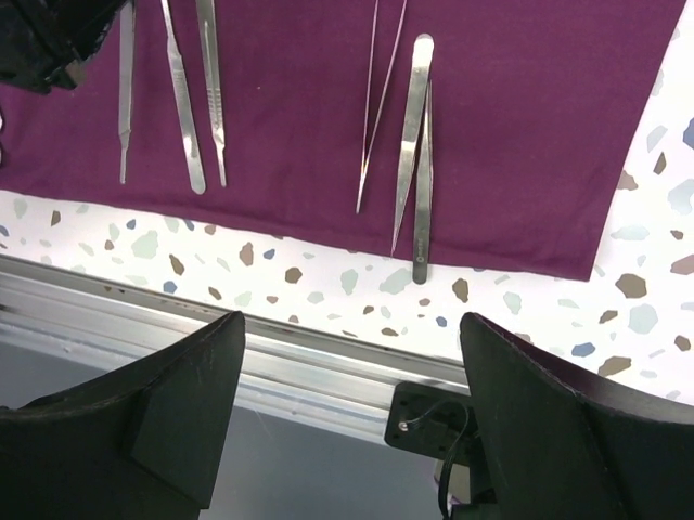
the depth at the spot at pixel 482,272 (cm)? 29.8 centimetres
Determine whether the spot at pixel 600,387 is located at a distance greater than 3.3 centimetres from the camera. Yes
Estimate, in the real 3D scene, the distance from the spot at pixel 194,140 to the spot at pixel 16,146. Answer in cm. 15.4 centimetres
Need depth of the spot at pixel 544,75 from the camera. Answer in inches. 9.2 inches
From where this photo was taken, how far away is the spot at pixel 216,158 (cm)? 29.9 centimetres
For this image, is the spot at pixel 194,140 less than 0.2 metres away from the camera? No
